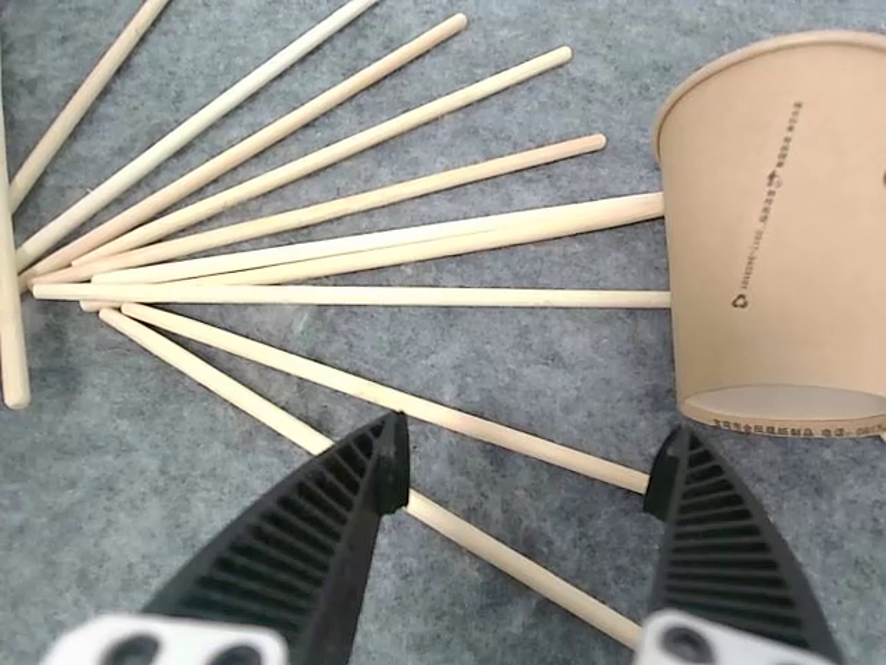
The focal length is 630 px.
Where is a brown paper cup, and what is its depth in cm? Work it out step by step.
Position in the image: (770, 139)
Edges: (770, 40), (770, 434)
Size in the image = 434 - 40 = 394 px
Physical size ≈ 9.4 cm
Depth = focal length · physical size / size in the image = 630 · 9.4 / 394 = 15.0 cm
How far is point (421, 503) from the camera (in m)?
0.16
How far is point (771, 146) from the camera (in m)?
0.14
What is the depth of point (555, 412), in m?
0.18
